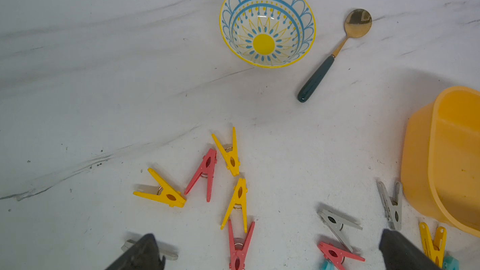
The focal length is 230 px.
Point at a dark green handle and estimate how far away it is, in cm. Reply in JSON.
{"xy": [309, 88], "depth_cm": 31.3}
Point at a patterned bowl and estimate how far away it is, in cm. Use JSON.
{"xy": [266, 14], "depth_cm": 32.4}
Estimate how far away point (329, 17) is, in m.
0.364
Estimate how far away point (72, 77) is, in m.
0.276
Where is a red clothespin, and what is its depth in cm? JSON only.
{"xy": [333, 254], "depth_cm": 26.5}
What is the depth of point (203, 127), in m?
0.285
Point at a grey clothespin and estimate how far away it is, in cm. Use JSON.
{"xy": [333, 220], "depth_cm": 27.5}
